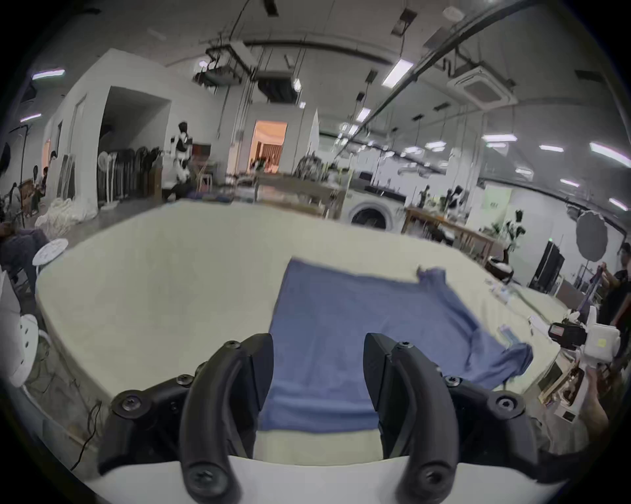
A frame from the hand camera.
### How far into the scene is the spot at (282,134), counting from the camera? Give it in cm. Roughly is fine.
approx. 549 cm

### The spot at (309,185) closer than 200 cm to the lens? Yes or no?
yes

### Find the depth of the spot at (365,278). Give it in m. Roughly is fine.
approx. 0.55 m

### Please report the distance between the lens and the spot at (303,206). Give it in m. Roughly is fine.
approx. 2.04 m

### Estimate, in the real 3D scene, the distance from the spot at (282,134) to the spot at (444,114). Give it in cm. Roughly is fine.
approx. 715 cm

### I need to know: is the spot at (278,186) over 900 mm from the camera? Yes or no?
yes

